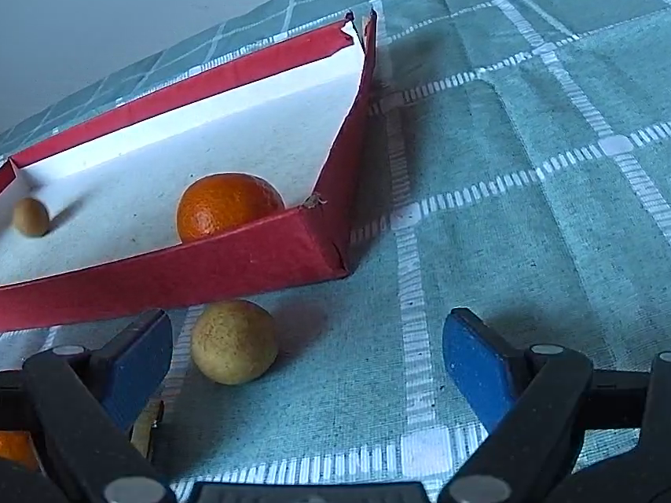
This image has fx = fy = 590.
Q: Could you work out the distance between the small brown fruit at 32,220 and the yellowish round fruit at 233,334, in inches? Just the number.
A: 9.7
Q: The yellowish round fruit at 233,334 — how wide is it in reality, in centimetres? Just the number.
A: 2.8
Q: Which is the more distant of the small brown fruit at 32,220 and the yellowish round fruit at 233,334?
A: small brown fruit
